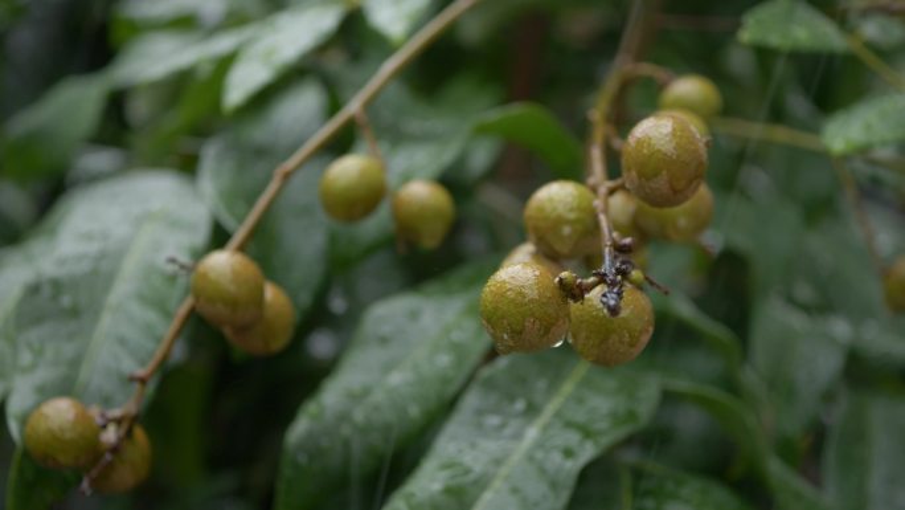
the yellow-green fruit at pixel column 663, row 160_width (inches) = 0.8
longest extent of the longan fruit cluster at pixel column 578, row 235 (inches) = 2.9
